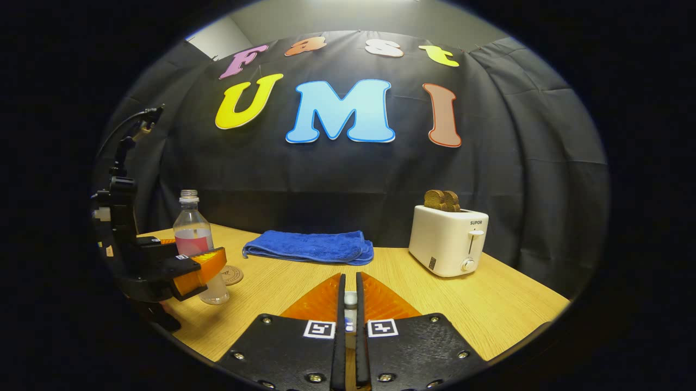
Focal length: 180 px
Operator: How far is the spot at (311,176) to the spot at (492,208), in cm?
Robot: They're about 65.0 centimetres apart.
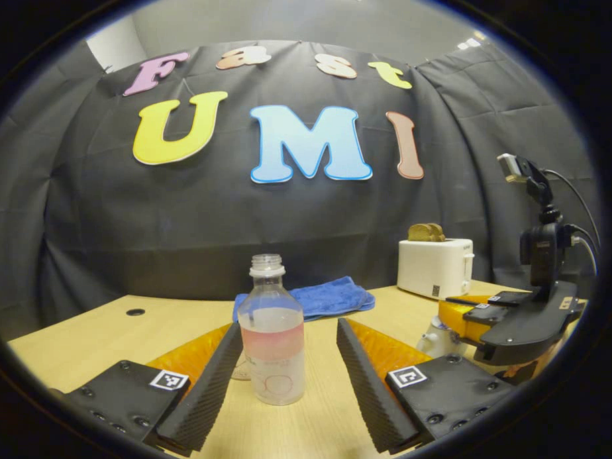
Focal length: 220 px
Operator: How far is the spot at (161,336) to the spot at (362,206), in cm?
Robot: They're about 68.6 centimetres apart.
